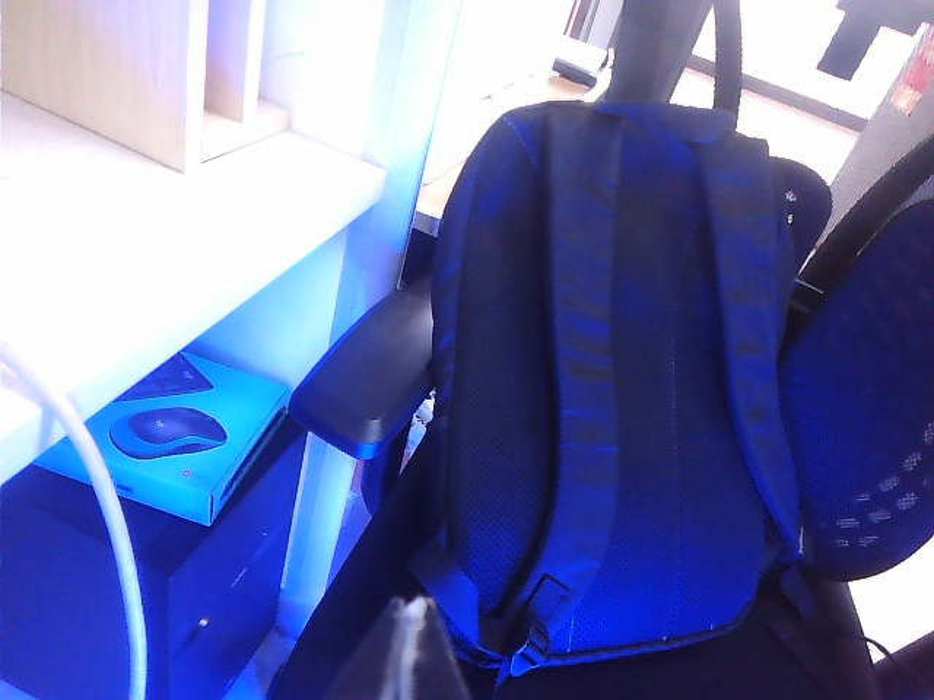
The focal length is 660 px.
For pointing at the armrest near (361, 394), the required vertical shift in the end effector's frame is down.
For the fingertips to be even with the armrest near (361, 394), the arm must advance 12.6 inches.
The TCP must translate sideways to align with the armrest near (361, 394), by 3.0 inches to the left.
